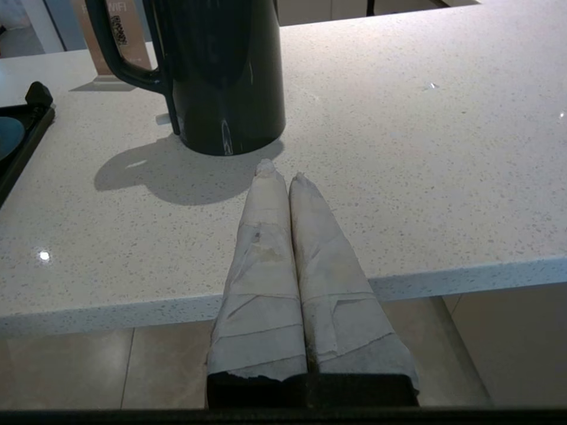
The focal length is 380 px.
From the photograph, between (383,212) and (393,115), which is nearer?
(383,212)

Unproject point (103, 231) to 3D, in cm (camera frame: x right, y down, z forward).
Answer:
(-18.0, 1.9, 36.6)

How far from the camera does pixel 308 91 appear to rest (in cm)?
54.2

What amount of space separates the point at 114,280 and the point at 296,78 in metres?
0.40

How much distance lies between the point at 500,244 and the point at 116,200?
0.38 meters

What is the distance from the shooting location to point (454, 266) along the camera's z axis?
32.9cm

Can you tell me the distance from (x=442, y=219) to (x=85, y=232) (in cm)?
34.7

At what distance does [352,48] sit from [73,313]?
570 millimetres

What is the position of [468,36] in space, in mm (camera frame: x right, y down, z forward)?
(306, -293, 648)

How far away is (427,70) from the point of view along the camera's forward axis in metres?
0.57

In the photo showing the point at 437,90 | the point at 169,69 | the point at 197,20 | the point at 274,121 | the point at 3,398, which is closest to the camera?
the point at 197,20

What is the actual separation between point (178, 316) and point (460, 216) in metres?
0.28

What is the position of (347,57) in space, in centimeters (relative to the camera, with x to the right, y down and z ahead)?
(10.2, -24.8, 61.4)

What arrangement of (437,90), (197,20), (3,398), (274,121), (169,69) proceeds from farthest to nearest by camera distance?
(3,398) → (437,90) → (274,121) → (169,69) → (197,20)

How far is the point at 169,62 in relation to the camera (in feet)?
1.27

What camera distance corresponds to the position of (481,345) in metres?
1.03

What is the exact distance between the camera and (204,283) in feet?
1.05

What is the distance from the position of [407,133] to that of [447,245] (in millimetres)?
171

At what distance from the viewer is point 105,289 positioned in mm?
317

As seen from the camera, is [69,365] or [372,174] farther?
[69,365]

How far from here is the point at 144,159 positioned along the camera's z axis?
0.45 metres

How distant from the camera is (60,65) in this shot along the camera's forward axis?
658mm

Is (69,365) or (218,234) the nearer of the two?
(218,234)
